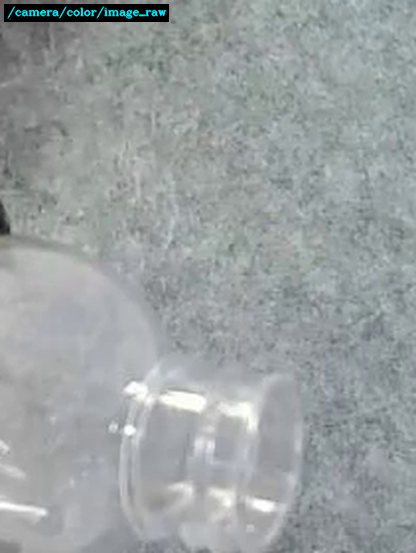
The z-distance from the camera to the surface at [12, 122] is 331 millimetres.
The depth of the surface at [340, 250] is 333 millimetres.
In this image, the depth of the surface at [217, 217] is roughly 330 millimetres.
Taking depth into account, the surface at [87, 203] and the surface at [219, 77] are 73 millimetres apart.
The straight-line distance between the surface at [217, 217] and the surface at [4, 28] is 106 millimetres.
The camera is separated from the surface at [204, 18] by 363 millimetres.
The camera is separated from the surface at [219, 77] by 353 millimetres.
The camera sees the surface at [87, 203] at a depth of 323 millimetres.
